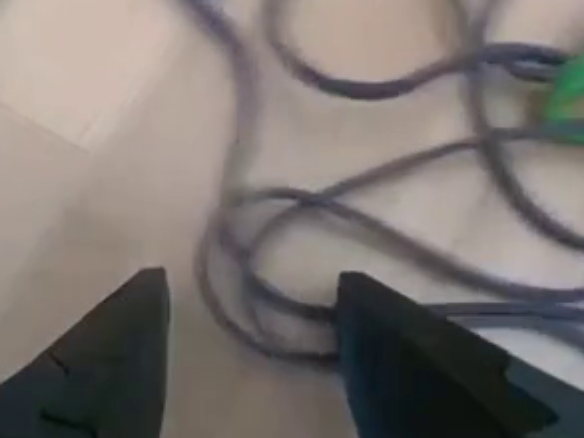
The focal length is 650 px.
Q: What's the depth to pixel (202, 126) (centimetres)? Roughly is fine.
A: I'd say 12 centimetres.
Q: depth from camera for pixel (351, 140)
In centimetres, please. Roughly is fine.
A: Looks like 13 centimetres.
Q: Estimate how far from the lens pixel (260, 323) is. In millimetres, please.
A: 116 millimetres or so.
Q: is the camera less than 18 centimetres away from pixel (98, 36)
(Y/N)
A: Y.
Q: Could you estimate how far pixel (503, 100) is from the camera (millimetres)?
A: Its depth is about 128 millimetres.
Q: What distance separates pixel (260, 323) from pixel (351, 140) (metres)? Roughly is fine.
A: Just about 0.04 metres.
